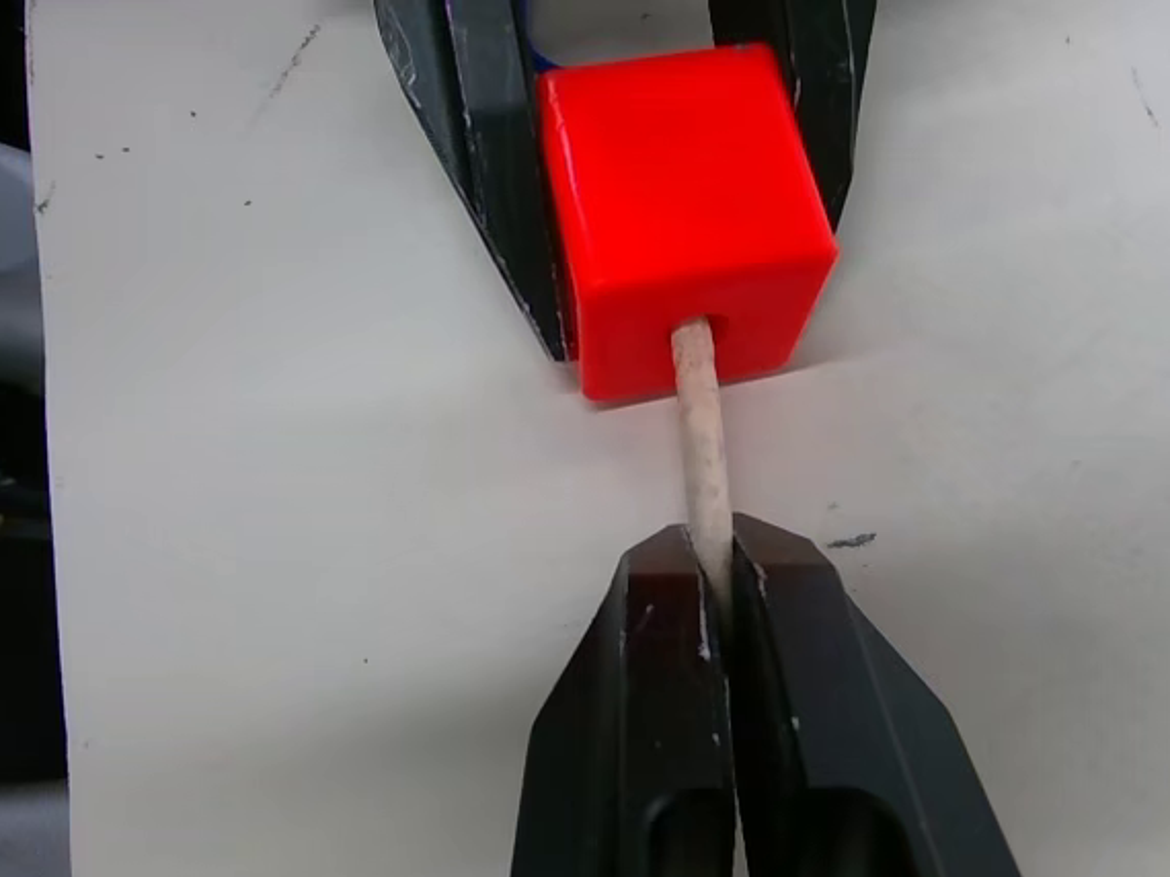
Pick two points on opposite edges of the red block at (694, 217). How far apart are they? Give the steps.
Actual size ≈ 2.9 cm
Endpoints: (562, 239), (818, 198)
Size in pixels = √((818 - 562)² + (239 - 198)²) = 259 px
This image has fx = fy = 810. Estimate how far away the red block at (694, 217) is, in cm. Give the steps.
Distance = focal length × actual size / size in pixels = 810 × 2.9 / 259 = 9.1 cm
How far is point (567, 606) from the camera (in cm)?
9.8
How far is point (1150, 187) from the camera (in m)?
0.11
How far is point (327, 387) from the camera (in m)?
0.11
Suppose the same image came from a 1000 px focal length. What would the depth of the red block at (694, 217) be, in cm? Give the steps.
Distance = focal length × actual size / size in pixels = 1000 × 2.9 / 259 = 11.2 cm
